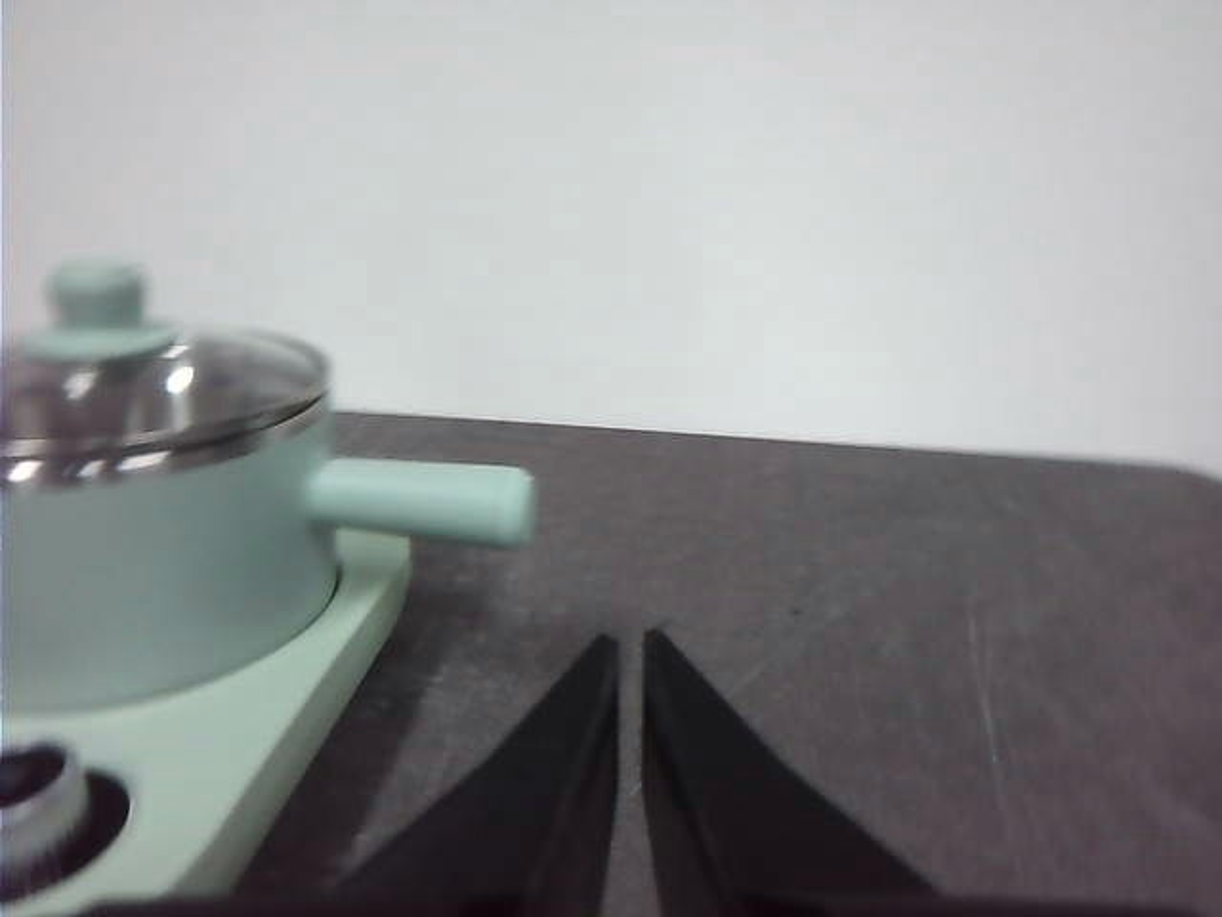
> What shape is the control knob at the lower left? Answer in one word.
Round
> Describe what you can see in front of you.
A pale green pot with a clear lid sits on a matching pale green base with a knob, at the left of the view. The rest of the dark tabletop is mostly bare, with a plain white wall behind it. Two dark gripper fingers reach in from the bottom.
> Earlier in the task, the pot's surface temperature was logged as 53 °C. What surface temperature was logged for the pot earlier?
53 °C
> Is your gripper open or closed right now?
It is almost fully closed, with only a narrow gap between the fingertips.
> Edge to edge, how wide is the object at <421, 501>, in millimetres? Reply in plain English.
Width-wise, the object at <421, 501> comes in at 28mm.
